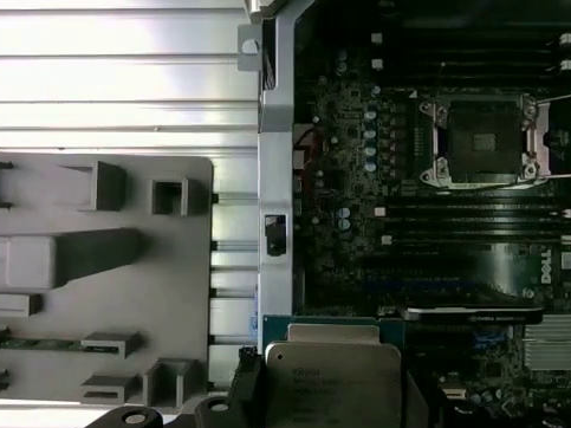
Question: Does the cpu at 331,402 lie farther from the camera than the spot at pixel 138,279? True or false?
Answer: false

